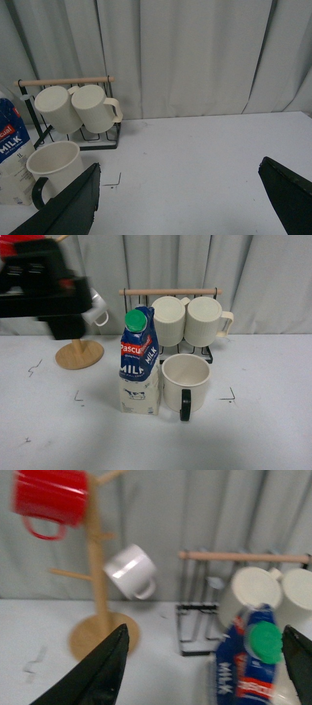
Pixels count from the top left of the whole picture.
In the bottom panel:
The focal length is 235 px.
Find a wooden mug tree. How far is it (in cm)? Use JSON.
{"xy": [97, 568], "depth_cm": 34.3}
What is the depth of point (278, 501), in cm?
40.4
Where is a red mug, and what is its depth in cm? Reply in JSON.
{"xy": [50, 488], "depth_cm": 24.7}
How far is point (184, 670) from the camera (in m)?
0.401
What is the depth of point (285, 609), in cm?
35.9
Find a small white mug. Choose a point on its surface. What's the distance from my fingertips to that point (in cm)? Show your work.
Where the fingertips would meet: at (200, 627), depth ≈ 10.2 cm
Small white mug: at (131, 570), depth ≈ 36.4 cm
Ahead = object depth − fingertip depth = 36.4 − 10.2 = 26.2 cm
Right of the fingertips ≈ -8.3 cm
Down from the fingertips ≈ -3.2 cm
Total distance = √(ahead² + right² + down²) = √(26.2² + (-8.3)² + (-3.2)²) = 27.7 cm
